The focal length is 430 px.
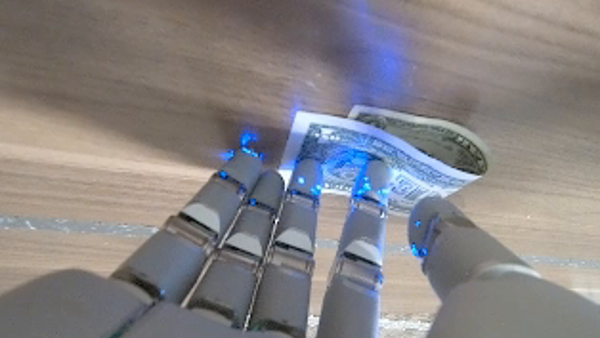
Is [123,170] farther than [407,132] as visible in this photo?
Yes

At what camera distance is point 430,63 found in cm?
14.6

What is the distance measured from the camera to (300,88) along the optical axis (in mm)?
154

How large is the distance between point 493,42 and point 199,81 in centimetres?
9.5

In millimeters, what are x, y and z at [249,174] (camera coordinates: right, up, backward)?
(-18, -3, -156)

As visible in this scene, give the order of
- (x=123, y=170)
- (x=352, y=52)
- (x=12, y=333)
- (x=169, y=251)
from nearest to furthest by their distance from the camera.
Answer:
(x=12, y=333), (x=169, y=251), (x=352, y=52), (x=123, y=170)

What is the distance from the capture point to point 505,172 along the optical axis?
0.711 ft

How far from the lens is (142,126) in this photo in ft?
0.555

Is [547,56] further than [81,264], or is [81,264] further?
[81,264]

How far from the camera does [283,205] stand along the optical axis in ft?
0.481

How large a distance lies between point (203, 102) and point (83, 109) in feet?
0.140

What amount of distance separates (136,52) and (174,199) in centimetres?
10.0

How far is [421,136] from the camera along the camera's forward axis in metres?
0.169

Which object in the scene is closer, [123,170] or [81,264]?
[123,170]

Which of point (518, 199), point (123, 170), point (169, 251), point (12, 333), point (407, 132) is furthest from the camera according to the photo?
point (518, 199)

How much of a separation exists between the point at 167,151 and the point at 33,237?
0.139 metres

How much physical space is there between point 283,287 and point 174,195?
12.5 centimetres

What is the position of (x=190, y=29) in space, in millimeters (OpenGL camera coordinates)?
(-31, 36, -130)

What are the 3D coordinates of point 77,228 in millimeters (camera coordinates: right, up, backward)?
(-129, -33, -252)

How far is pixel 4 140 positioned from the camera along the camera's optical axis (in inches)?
6.76

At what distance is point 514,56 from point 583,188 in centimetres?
13.8

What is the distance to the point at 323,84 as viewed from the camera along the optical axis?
0.152 m

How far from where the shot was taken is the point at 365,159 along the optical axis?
0.169 meters
